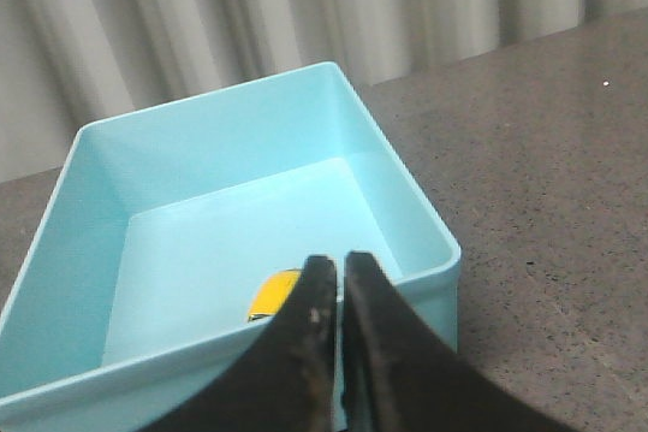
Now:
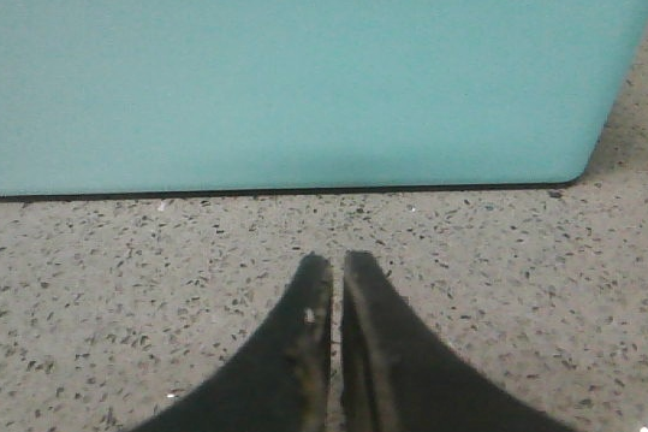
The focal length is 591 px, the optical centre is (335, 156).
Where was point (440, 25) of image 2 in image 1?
hidden
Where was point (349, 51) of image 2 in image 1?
hidden
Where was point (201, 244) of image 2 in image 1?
out of view
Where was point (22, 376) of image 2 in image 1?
out of view
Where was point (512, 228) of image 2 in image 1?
out of view
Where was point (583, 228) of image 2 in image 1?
hidden
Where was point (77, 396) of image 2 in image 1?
out of view
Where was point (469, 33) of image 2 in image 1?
hidden
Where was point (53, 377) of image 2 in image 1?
out of view
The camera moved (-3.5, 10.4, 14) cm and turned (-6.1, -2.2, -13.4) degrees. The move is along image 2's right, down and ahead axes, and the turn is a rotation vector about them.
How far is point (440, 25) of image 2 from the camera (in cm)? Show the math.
Match in image 1: hidden, so can't triangulate
Estimated depth ≈ 17.1 cm
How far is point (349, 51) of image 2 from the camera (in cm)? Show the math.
Match in image 1: hidden, so can't triangulate
Estimated depth ≈ 17.5 cm
